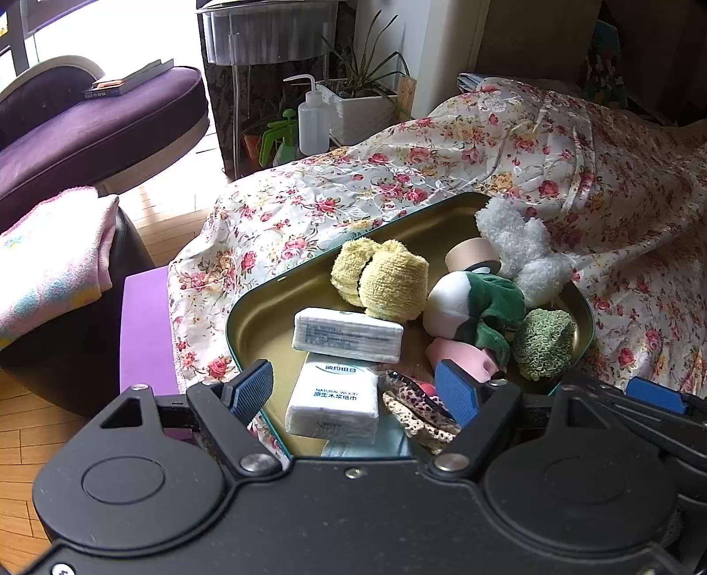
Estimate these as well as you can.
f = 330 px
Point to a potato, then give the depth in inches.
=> potato not found
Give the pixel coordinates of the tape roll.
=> (471, 254)
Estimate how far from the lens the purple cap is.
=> not in view
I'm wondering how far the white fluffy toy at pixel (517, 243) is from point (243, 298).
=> approx. 10.0 inches
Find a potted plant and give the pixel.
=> (363, 102)
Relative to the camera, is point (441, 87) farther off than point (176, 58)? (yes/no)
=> no
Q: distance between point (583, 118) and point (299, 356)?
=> approx. 19.6 inches
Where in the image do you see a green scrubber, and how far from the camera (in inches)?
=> (546, 343), 9.0 inches
